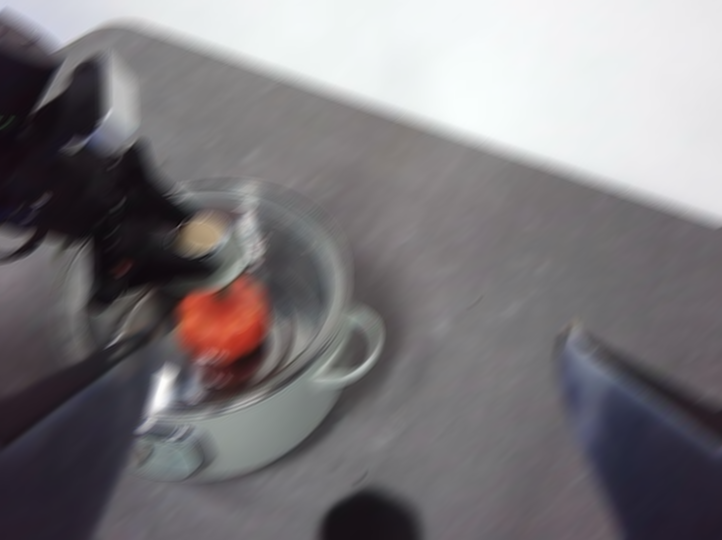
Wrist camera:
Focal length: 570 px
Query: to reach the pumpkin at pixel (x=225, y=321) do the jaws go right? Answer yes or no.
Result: no
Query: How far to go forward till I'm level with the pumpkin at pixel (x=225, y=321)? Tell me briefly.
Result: 31.7 cm or so.
